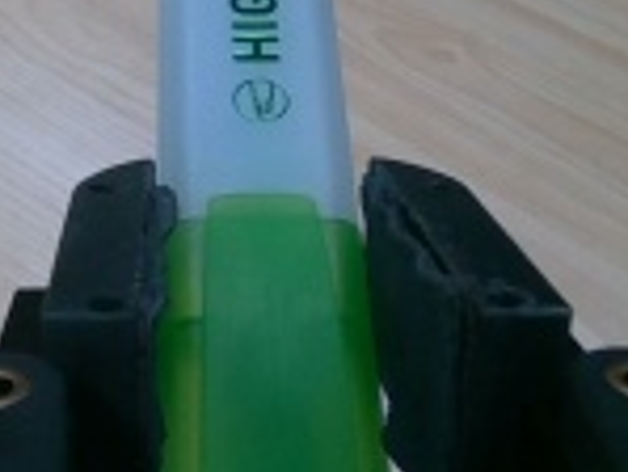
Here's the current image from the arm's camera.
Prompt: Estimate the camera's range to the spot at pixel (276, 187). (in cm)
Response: 9.8cm

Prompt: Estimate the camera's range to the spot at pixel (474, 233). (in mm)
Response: 85mm

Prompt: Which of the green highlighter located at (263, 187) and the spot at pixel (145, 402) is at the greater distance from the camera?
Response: the green highlighter located at (263, 187)

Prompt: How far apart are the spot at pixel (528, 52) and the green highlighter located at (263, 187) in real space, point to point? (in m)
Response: 0.242m

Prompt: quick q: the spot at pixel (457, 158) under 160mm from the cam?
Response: no

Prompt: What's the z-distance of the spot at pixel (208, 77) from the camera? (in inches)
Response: 4.4in

